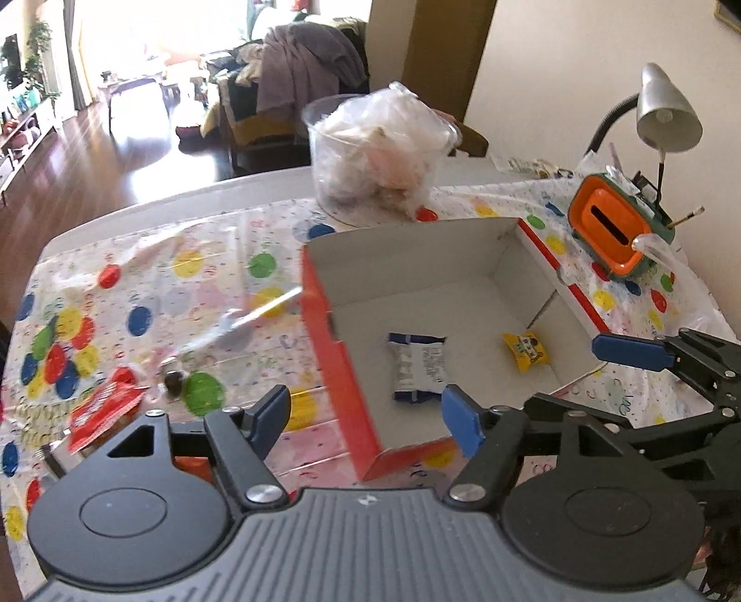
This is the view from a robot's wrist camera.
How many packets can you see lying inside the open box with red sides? There are two packets inside the box.
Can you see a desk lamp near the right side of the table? Yes, there's a grey one.
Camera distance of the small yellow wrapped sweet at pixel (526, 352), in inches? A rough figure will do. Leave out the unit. 15
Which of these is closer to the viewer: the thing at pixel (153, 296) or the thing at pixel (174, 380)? thing at pixel (174, 380)
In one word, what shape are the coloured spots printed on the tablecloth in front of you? Round
